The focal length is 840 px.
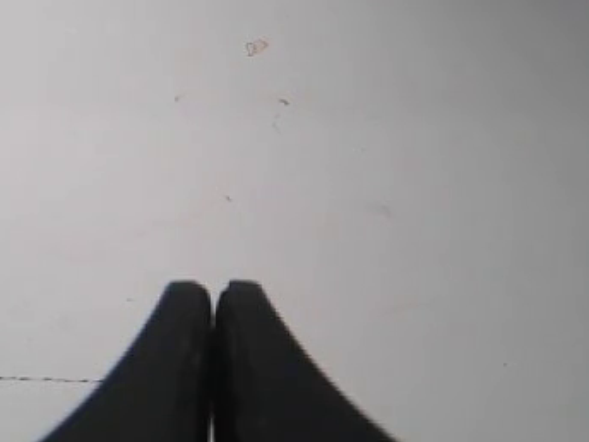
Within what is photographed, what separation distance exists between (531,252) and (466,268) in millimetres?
35

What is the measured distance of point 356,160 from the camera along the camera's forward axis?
454 mm

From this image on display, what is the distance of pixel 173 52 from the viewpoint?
0.522 meters

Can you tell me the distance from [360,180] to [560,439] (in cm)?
15.9

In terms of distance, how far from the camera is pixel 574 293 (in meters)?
0.395

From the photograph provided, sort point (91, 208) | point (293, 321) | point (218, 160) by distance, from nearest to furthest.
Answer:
point (293, 321) → point (91, 208) → point (218, 160)

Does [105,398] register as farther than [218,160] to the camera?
No

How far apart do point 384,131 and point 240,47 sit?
0.118 meters

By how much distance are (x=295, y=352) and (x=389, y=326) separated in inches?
10.78

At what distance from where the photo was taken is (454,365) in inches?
13.96

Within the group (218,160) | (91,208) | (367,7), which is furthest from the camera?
(367,7)

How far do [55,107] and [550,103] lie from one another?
29.0 cm

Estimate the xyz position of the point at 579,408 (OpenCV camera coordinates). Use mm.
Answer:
(107, 70, 346)

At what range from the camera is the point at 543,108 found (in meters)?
0.512

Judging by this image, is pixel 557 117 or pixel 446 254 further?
pixel 557 117

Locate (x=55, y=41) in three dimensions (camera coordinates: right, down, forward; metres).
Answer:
(-0.151, -0.113, 0.517)

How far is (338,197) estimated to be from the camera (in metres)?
0.427

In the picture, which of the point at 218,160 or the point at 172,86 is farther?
the point at 172,86

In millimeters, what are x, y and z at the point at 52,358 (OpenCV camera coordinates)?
(-95, 54, 330)

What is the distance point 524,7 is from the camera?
61.6cm

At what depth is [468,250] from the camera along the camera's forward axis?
0.408 m

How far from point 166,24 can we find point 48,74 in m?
0.098

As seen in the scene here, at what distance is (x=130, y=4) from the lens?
565 mm
